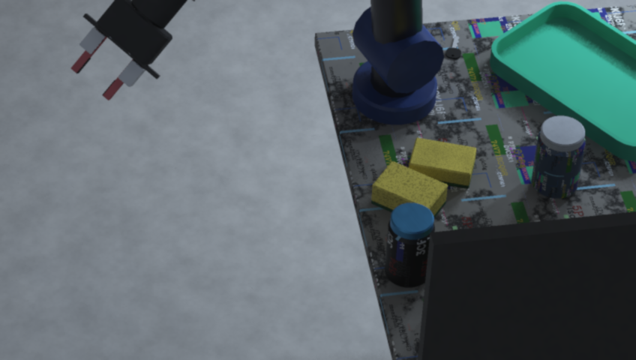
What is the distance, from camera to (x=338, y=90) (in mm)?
3027

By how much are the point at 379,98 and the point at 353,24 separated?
1.23 metres

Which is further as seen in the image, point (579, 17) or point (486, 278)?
point (579, 17)

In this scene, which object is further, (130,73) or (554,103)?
(554,103)

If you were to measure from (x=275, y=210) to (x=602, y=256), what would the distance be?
1.52m

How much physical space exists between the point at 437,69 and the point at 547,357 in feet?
2.10

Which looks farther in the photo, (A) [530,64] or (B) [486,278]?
(A) [530,64]

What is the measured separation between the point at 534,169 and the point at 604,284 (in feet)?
1.73

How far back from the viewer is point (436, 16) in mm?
4207

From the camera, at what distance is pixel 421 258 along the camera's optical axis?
269.6 cm

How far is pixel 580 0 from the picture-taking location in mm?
4258

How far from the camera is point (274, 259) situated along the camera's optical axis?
369.4 centimetres

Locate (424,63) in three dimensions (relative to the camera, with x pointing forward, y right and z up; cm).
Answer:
(291.4, 16.0, 17.4)

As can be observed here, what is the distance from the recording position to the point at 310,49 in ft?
13.52

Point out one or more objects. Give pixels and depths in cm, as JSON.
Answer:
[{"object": "sponge", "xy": [444, 161], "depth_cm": 287.7}]

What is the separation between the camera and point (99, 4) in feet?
13.79

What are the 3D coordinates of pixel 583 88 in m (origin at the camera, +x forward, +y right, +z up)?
(3.042, 0.414, 0.143)

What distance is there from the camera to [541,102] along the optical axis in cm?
301.3
